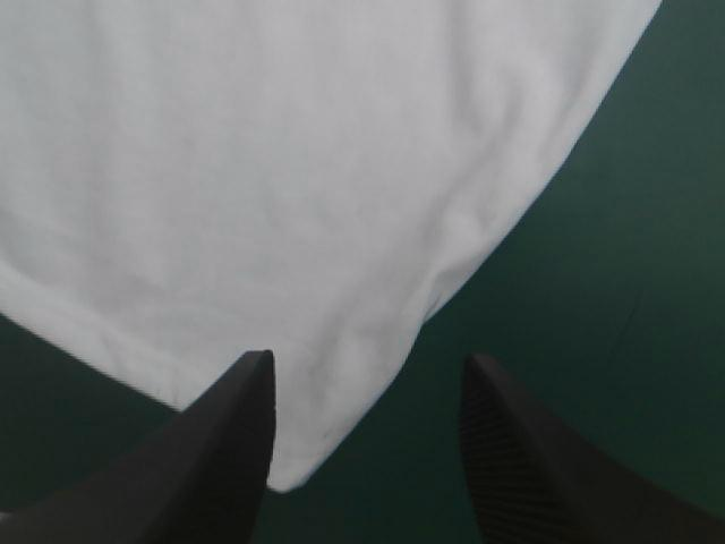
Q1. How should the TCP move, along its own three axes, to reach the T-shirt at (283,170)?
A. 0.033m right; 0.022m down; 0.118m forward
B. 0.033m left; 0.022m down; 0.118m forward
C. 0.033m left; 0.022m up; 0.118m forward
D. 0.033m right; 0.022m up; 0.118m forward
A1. C

